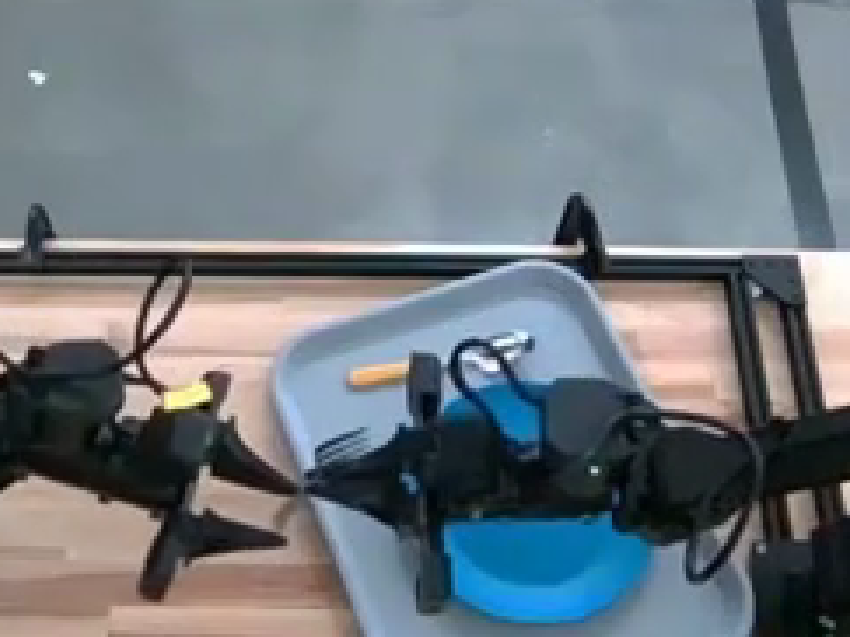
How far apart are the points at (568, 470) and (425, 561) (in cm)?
11.2
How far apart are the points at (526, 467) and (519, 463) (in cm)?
0.5
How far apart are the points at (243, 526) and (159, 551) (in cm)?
7.5
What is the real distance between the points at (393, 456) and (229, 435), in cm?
14.0
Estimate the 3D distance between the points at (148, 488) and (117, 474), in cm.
2.6
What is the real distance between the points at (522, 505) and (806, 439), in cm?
18.8
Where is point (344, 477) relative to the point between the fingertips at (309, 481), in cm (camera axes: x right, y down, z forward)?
2.5, -0.3, -0.1
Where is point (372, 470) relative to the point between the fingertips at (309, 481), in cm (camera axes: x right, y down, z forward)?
4.5, -0.8, -0.6
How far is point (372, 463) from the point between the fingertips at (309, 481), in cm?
4.7
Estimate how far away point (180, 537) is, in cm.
80.4
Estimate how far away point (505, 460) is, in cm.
77.6
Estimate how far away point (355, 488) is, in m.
0.786
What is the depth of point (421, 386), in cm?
79.0
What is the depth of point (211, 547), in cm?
85.6
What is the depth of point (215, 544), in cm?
85.5
